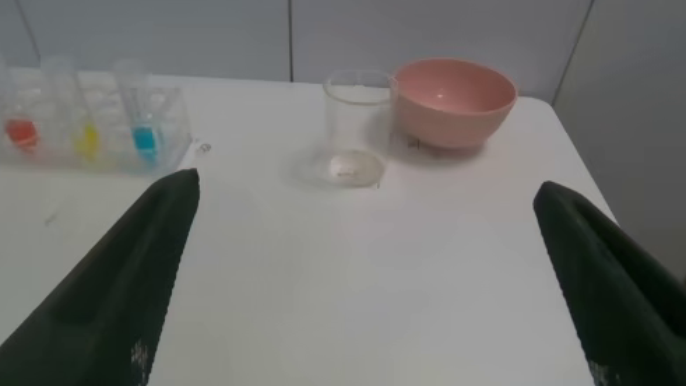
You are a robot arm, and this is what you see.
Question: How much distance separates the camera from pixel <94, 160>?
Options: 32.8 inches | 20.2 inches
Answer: 20.2 inches

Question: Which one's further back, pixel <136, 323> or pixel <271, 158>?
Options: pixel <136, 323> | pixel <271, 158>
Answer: pixel <271, 158>

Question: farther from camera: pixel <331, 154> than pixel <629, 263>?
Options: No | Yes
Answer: Yes

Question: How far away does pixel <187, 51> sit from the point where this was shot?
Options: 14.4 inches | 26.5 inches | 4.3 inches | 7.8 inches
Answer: 26.5 inches

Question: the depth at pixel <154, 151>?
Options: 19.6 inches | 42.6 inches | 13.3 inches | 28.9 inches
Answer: 19.6 inches

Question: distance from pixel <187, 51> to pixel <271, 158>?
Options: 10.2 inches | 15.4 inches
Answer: 10.2 inches

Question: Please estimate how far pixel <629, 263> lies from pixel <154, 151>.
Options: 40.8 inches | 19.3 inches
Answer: 19.3 inches

